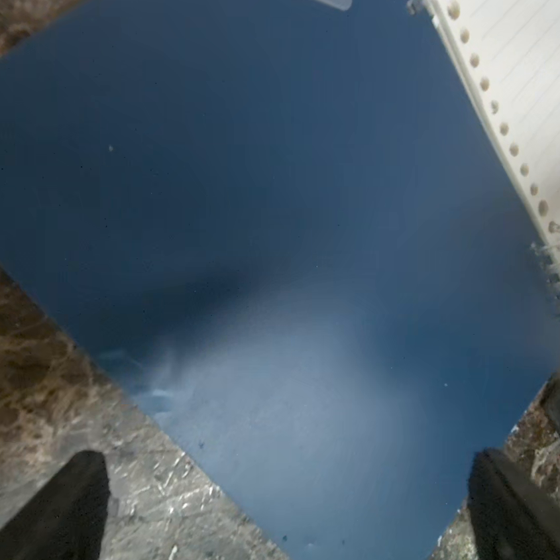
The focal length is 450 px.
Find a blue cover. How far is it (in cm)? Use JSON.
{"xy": [218, 164], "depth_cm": 13.0}
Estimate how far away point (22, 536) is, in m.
0.071
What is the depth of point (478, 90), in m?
0.173
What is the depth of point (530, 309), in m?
0.196
